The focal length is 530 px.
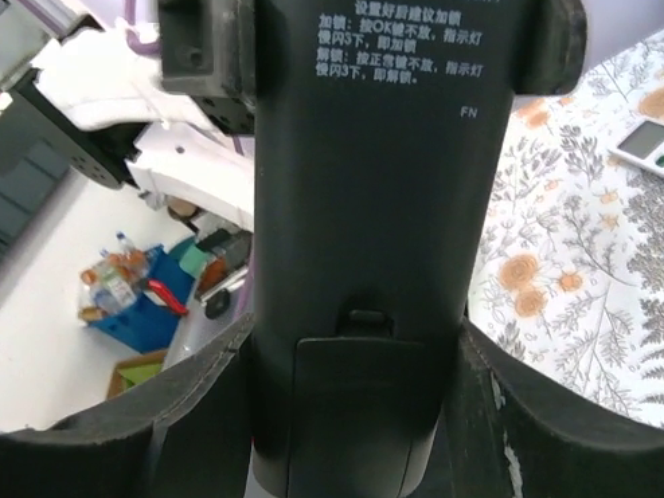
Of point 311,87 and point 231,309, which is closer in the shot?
point 311,87

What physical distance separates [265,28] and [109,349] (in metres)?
2.62

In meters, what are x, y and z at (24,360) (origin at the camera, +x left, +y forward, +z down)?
(1.260, 2.210, 0.458)

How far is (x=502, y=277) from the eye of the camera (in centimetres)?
50.3

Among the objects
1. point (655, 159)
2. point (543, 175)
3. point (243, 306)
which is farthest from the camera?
point (243, 306)

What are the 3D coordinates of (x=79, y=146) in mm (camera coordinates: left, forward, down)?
(211, 452, -86)

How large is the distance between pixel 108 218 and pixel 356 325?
8.985 feet

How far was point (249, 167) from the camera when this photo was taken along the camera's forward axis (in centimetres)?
47.5

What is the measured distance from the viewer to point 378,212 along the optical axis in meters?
0.10

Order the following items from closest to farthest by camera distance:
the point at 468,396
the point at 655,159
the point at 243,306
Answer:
the point at 468,396 → the point at 655,159 → the point at 243,306

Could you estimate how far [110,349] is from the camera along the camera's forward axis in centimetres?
246.2

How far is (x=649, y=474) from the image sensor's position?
1.76 inches

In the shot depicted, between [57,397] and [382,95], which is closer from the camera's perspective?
[382,95]

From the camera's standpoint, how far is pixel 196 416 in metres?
0.09

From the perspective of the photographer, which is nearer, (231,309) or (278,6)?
(278,6)

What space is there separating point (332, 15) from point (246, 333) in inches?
2.84

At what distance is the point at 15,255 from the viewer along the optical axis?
7.527ft

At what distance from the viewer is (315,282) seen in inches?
4.19

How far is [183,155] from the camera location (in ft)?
1.54

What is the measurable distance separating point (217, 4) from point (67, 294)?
2.60 m

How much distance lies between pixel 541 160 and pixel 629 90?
11.3cm

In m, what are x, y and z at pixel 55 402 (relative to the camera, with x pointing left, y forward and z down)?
(1.155, 2.245, 0.641)

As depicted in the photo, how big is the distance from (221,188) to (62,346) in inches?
86.45
